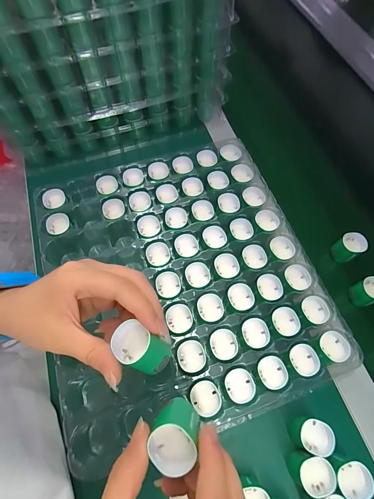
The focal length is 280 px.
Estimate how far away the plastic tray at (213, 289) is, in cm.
33.0
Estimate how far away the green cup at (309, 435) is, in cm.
27.4
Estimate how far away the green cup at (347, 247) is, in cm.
36.6
